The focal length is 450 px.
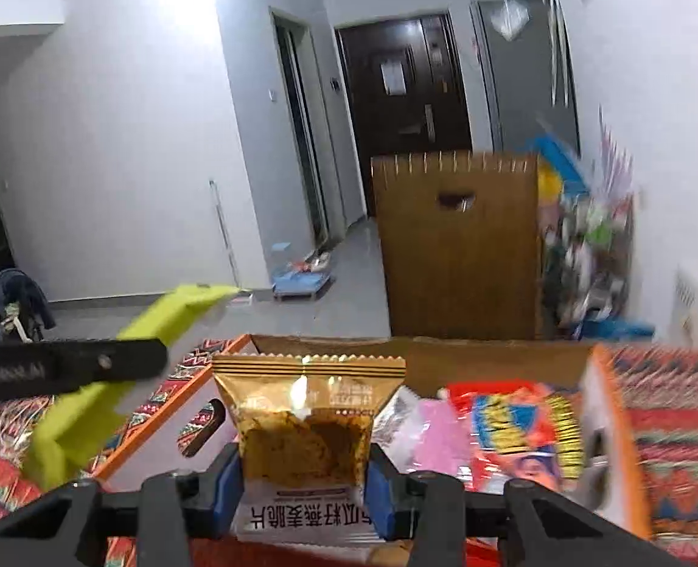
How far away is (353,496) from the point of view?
12.1 cm

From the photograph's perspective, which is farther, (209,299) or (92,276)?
(92,276)

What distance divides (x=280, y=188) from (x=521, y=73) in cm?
175.0

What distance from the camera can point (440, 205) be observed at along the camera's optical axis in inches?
39.60

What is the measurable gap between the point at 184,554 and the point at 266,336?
375mm

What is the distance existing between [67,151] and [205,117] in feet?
4.261

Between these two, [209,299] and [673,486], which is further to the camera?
[673,486]

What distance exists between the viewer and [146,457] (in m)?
0.281

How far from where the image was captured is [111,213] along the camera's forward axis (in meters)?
2.958

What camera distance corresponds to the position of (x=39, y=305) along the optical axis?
2.041 m

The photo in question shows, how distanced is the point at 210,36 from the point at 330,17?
2197 mm

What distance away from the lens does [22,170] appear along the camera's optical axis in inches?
120.96

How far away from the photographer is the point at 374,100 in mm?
4273

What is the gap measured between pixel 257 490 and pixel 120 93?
3187 mm

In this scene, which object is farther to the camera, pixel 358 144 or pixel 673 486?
pixel 358 144

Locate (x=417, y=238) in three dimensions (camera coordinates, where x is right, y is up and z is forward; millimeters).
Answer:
(157, 104, 1030)

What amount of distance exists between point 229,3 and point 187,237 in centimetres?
159.0

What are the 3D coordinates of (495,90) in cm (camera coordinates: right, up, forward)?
(88.4, 117.3, 244.9)

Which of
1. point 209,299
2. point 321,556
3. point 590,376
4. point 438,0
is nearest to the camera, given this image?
point 321,556

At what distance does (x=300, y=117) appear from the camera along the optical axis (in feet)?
11.455

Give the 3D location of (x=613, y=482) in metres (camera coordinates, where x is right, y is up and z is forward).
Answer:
(0.157, -0.107, 0.211)

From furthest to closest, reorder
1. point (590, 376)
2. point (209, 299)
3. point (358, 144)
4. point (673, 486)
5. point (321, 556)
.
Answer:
point (358, 144), point (590, 376), point (673, 486), point (209, 299), point (321, 556)

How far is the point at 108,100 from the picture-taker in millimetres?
2626
